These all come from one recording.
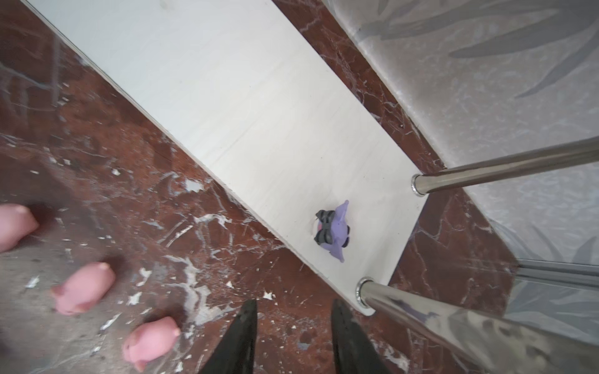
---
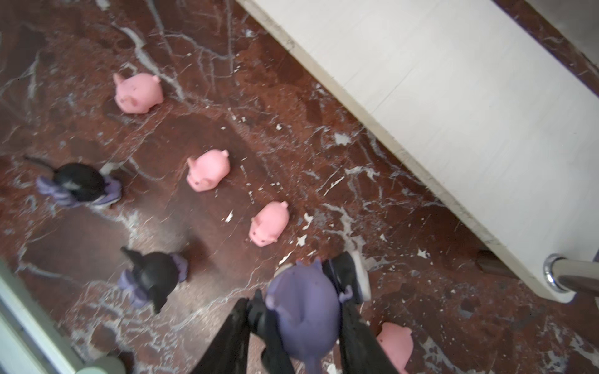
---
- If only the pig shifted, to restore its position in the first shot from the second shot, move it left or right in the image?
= left
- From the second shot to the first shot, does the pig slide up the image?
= no
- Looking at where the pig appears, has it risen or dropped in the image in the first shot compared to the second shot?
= dropped
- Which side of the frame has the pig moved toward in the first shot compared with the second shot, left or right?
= left
